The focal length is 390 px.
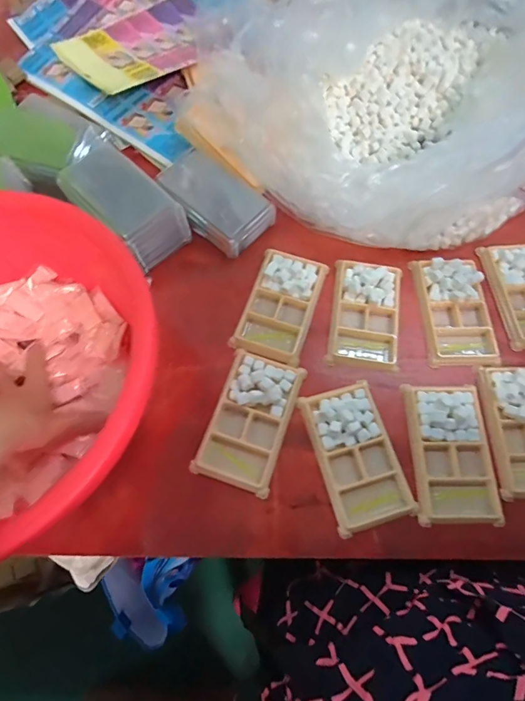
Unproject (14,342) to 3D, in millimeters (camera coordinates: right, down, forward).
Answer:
(-265, -9, 420)

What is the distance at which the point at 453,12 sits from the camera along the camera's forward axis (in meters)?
0.590

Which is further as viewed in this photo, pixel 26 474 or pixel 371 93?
pixel 371 93

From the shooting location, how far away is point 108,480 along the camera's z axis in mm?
378

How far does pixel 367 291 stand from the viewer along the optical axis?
1.482ft

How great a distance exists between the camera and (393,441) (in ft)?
1.340

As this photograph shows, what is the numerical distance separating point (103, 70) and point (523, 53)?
585 millimetres

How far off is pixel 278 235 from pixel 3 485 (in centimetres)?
39.8

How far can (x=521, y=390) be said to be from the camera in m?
0.411

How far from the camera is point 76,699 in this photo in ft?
2.953

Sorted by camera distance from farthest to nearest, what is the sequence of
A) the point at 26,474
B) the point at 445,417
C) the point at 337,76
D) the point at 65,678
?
the point at 65,678 → the point at 337,76 → the point at 445,417 → the point at 26,474

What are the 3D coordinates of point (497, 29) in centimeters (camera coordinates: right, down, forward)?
(39.1, -53.5, 65.4)

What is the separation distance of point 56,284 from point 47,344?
0.222 ft

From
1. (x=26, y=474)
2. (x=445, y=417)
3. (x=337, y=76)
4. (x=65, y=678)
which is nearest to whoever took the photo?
(x=26, y=474)

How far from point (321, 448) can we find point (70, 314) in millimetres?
303

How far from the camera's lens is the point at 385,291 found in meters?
0.462

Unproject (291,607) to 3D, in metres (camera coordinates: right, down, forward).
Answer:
(0.031, 0.273, 0.418)

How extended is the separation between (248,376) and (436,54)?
1.847ft

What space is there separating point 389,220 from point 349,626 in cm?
43.1

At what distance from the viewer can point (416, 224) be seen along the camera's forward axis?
485 mm

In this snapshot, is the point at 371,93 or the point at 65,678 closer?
the point at 371,93

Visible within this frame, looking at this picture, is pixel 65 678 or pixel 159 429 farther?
pixel 65 678

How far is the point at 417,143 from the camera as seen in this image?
22.52 inches
